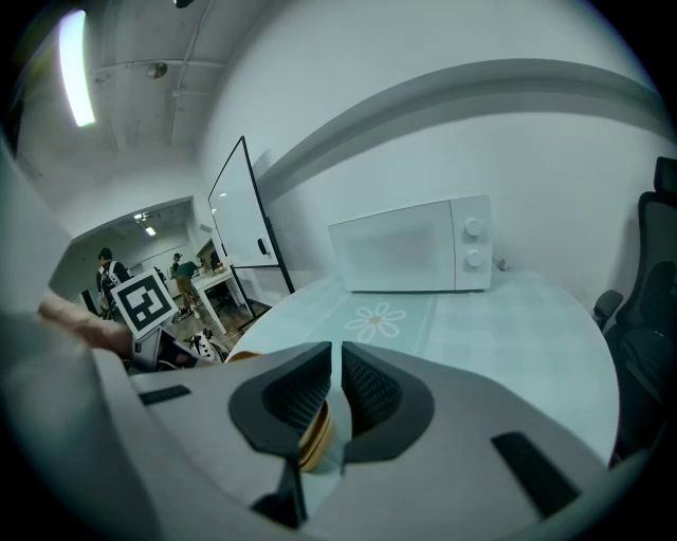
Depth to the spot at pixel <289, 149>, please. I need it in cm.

77.7 cm

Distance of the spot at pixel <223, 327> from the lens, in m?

2.115 m

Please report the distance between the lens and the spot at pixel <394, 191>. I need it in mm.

707 mm

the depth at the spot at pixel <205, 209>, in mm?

2106 mm

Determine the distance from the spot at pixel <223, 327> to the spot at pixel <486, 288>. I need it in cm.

297.2 cm

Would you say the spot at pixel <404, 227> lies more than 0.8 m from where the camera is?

no

